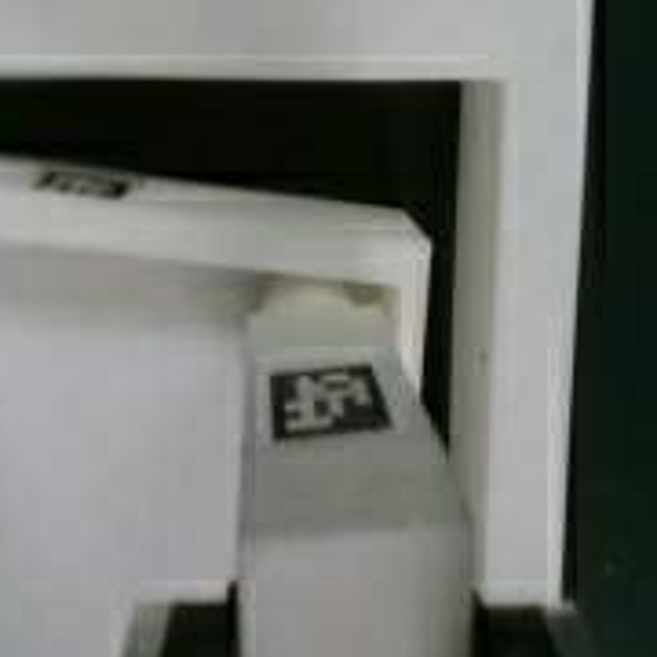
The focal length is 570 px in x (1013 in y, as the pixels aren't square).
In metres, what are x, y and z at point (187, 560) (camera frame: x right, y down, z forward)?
(-0.040, 0.037, 0.164)

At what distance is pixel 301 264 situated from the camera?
4.79 inches

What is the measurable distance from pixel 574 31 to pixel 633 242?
0.055 m

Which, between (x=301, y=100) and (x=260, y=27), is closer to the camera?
(x=260, y=27)

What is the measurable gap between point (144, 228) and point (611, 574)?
5.99 inches

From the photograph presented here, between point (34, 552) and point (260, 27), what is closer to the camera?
point (260, 27)

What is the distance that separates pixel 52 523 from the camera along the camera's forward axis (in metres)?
0.159

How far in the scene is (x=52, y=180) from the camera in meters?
0.133

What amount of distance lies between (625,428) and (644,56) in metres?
0.061

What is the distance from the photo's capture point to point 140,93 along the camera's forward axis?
15.0cm

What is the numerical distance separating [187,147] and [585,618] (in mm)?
146

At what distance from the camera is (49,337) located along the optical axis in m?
0.152

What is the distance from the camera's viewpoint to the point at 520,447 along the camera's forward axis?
14.3cm

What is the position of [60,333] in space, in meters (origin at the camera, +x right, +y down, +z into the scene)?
(-0.071, 0.001, 0.153)

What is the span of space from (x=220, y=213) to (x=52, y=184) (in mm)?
38

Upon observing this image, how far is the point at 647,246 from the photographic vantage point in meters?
0.170

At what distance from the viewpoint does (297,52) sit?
0.414 ft

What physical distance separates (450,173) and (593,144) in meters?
0.041

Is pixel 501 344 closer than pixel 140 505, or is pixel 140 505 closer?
pixel 501 344

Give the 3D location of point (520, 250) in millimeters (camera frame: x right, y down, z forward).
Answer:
(45, -10, 136)

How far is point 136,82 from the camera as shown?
149 millimetres
